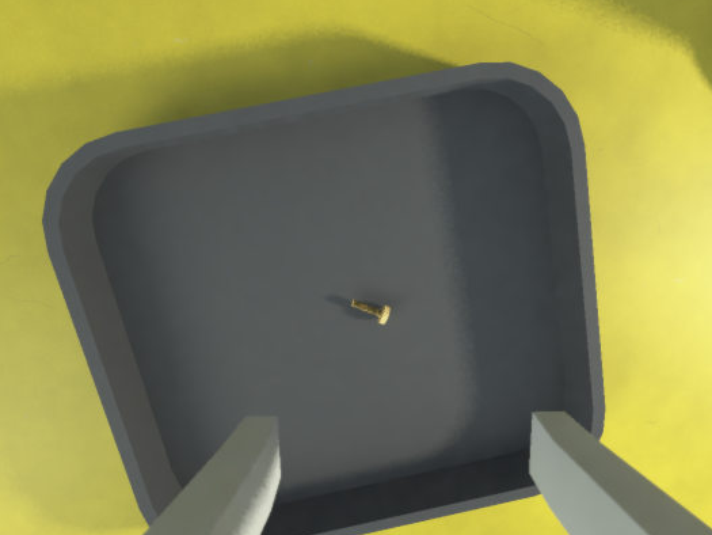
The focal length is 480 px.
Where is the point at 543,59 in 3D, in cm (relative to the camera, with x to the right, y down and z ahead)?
(9.1, -10.1, 23.3)

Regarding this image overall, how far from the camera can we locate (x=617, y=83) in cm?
23.7

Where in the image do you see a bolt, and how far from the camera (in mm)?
[373,310], 244 mm

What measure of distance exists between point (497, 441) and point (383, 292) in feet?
0.366

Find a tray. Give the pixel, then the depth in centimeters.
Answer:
(278, 266), 24.3 centimeters

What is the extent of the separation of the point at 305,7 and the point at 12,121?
0.144 metres

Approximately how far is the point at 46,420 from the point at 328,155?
20.3cm

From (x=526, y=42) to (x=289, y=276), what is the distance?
0.162m

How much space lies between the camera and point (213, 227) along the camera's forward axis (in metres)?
0.237

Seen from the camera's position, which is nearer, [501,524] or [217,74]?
[217,74]

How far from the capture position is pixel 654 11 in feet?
0.758

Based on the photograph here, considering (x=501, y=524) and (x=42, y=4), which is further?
(x=501, y=524)

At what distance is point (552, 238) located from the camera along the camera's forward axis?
0.246 metres

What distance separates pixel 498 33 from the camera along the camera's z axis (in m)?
0.229

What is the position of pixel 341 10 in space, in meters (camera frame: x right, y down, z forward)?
(-0.007, -0.118, 0.223)

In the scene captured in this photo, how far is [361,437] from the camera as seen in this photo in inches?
10.45

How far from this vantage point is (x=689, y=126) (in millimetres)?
243

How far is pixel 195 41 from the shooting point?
0.731ft
